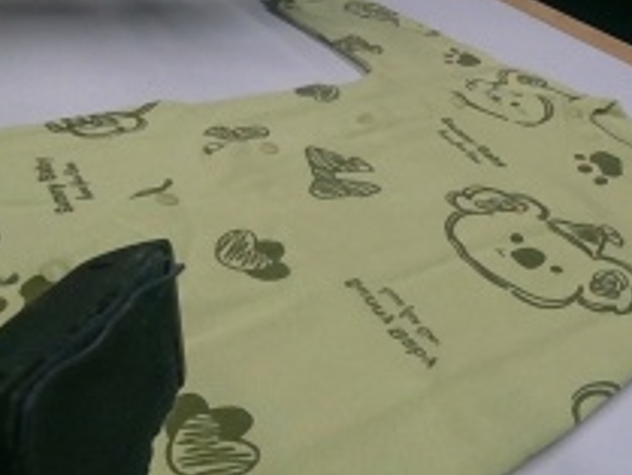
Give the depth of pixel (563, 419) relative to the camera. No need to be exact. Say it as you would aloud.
Eight inches

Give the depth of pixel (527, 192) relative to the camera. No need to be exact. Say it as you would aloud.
Twelve inches

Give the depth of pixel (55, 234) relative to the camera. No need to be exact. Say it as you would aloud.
Ten inches

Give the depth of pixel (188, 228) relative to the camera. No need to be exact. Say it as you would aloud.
Ten inches

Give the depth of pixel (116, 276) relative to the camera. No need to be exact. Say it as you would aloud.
Three inches

